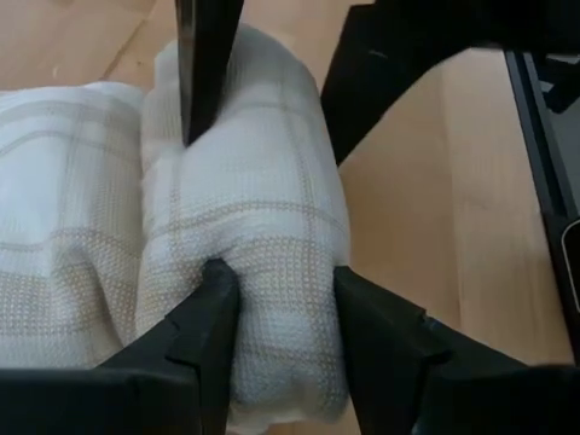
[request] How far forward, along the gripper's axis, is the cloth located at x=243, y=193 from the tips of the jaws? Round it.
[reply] Approx. 0.01 m.
